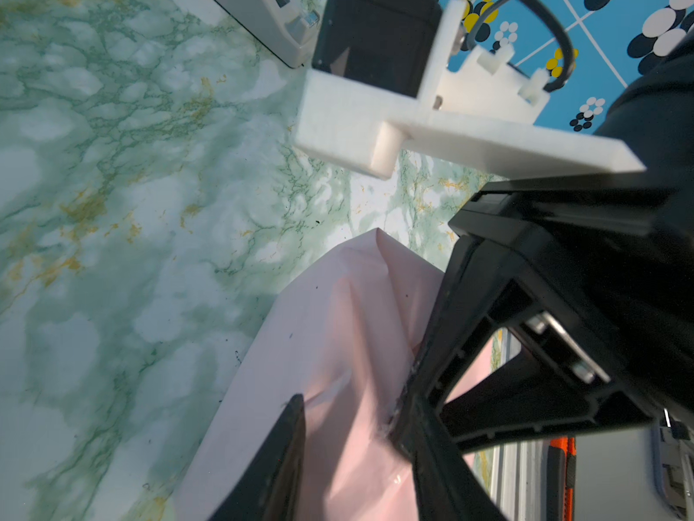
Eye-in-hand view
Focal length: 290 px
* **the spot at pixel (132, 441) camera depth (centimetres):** 18
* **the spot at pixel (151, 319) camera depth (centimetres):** 20
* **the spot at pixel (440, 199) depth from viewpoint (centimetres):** 40
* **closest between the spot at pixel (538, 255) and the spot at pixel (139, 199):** spot at pixel (538, 255)
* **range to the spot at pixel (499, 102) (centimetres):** 9
